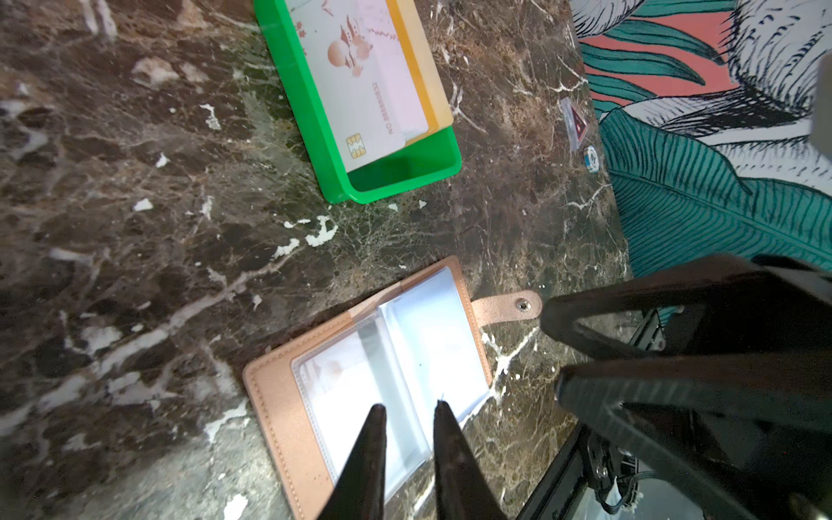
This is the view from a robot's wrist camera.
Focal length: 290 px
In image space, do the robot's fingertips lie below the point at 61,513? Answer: No.
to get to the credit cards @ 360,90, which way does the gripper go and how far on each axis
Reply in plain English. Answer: The TCP reaches the credit cards @ 360,90 after a tool-frame translation of 0.02m left, 0.09m up and 0.12m forward.
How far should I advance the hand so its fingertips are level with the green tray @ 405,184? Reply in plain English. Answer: Only counting the approach direction, the green tray @ 405,184 is forward of the fingertip plane by 0.10m.
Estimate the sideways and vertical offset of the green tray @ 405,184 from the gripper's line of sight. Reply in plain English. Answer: The sideways and vertical offset from the gripper's axis to the green tray @ 405,184 is 0.00m right and 0.05m up.
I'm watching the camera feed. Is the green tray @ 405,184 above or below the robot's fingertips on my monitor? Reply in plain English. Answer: The green tray @ 405,184 appears above the robot's fingertips in the camera image.
